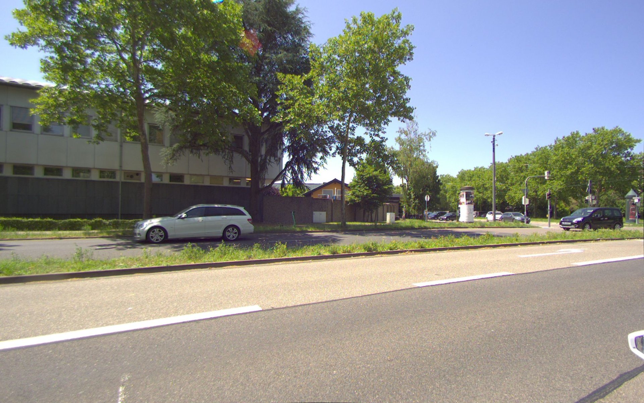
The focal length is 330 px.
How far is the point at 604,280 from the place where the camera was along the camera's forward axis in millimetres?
6749

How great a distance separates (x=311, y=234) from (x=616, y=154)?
66.7 m

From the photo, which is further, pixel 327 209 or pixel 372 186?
pixel 372 186

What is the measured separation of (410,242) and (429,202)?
120 feet

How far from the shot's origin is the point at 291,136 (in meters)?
21.6

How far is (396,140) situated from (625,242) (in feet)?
104

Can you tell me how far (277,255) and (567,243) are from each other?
12.1m

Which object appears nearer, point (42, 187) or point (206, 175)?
point (42, 187)

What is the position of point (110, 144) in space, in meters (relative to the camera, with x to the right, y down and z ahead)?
(-14.94, -3.95, 23.08)

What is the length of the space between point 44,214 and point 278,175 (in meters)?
16.5

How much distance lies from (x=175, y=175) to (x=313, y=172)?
1256cm

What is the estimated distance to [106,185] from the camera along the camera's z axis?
23.3 metres

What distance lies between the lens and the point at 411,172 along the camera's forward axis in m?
42.8

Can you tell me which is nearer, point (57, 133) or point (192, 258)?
point (192, 258)

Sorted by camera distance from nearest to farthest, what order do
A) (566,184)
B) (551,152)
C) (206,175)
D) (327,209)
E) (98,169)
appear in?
(98,169) → (206,175) → (327,209) → (566,184) → (551,152)

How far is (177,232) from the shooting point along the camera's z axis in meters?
12.7

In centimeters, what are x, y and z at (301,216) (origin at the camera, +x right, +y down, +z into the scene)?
(-214, 112, 3093)

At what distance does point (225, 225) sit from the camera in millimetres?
13496

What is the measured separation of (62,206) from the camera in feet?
72.6

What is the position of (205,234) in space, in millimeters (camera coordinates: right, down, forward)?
(-4804, 1198, 13312)

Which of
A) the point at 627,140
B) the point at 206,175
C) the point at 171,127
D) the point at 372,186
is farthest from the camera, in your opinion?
the point at 627,140

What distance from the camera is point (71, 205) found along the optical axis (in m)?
22.4

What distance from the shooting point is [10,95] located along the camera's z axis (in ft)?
67.3
